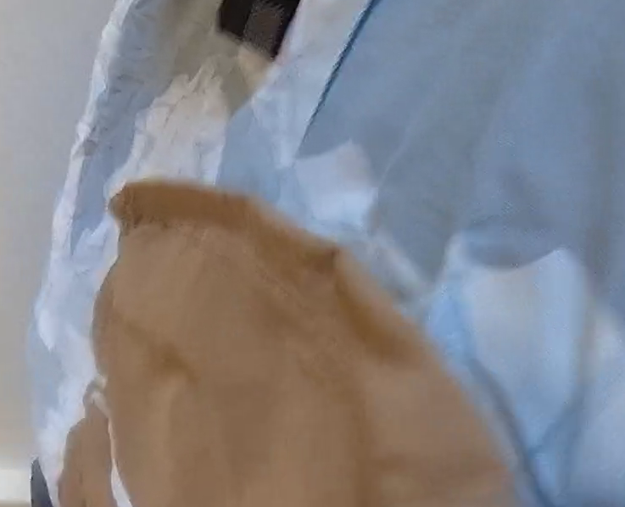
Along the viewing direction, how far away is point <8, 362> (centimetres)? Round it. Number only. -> 113
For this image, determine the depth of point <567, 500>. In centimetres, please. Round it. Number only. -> 8
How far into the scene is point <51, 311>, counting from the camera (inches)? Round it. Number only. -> 27
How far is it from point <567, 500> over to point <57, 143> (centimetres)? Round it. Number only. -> 108
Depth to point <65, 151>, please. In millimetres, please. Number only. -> 974
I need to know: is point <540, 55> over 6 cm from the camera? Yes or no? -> yes
